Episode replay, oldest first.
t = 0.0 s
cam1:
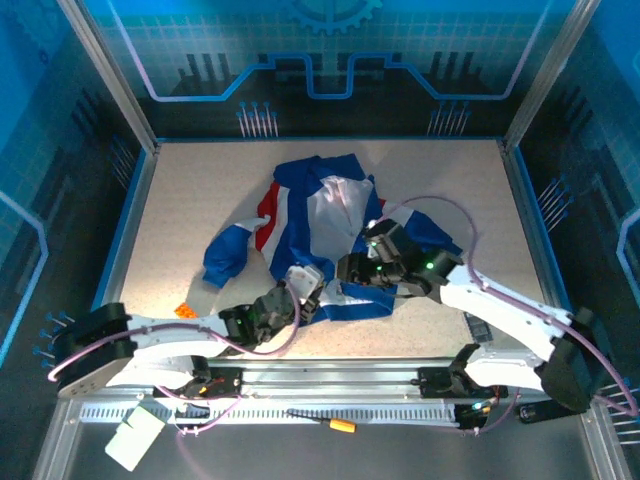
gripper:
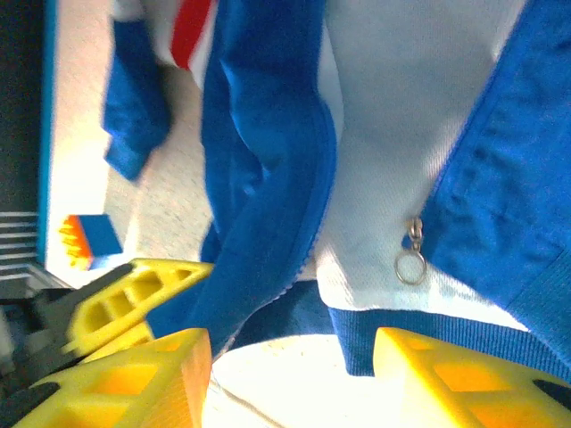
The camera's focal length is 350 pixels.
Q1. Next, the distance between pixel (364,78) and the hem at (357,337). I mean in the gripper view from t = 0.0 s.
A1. As the crow flies, pixel (364,78) to the hem at (357,337) is 167 mm.

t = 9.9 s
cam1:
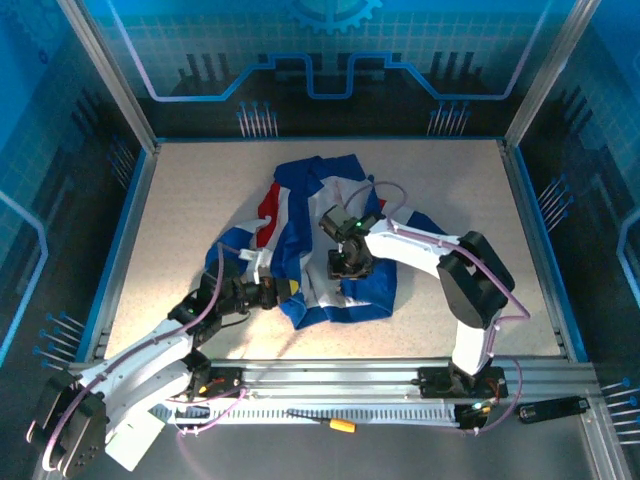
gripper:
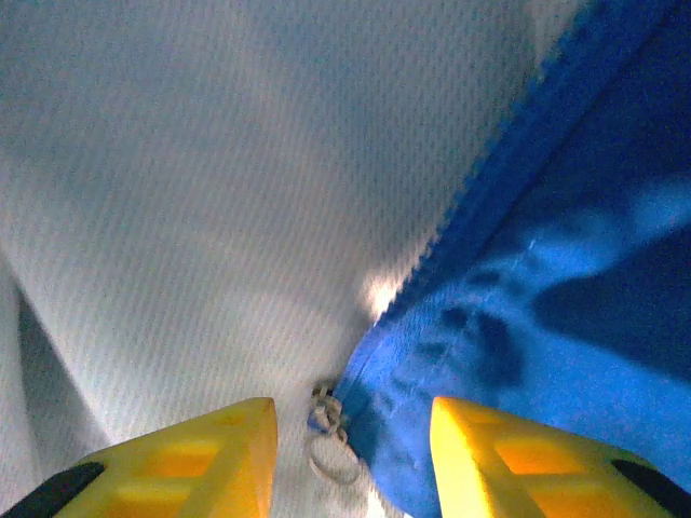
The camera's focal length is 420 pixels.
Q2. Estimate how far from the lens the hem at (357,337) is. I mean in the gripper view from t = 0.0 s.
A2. Judging by eye, the hem at (357,337) is 216 mm from the camera.

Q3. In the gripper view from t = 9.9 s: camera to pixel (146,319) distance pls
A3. The depth of pixel (146,319) is 113 mm.

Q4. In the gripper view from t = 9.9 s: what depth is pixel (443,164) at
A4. The estimated depth of pixel (443,164) from the camera is 96 mm.

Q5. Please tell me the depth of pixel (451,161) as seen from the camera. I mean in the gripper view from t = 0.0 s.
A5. The depth at pixel (451,161) is 196 mm.

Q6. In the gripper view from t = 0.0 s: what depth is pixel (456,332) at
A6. The camera is separated from pixel (456,332) by 199 mm.

